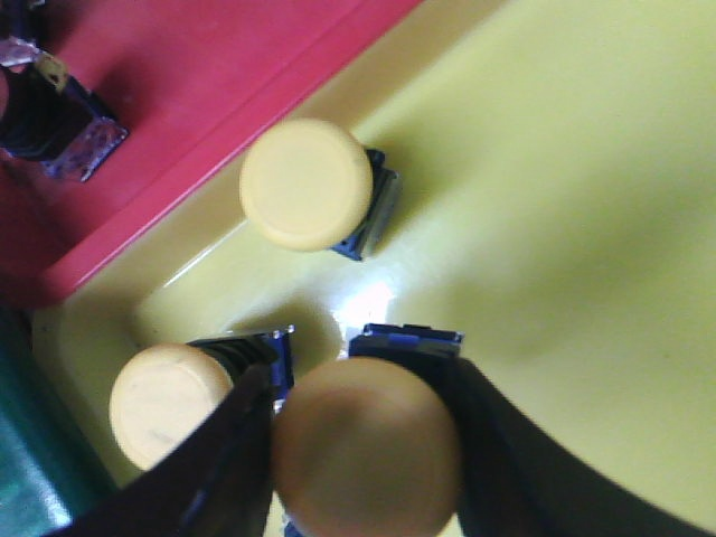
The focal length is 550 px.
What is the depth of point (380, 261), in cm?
22.8
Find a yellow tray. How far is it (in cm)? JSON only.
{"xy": [545, 128], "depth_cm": 21.5}
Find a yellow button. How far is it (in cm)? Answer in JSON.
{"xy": [307, 176], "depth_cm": 15.5}
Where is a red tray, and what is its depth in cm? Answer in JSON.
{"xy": [197, 75], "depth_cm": 24.6}
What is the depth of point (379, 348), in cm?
11.9
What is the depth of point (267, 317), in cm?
23.7
